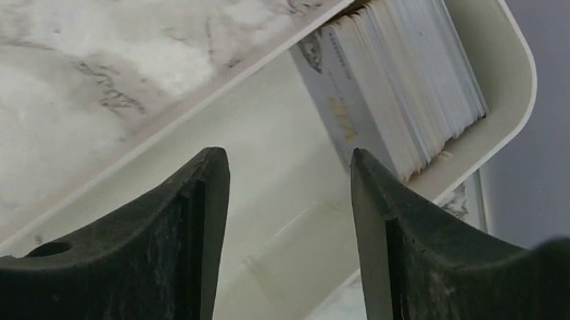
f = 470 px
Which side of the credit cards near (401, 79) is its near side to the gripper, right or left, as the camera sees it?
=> left
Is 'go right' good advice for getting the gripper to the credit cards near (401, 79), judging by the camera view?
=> yes
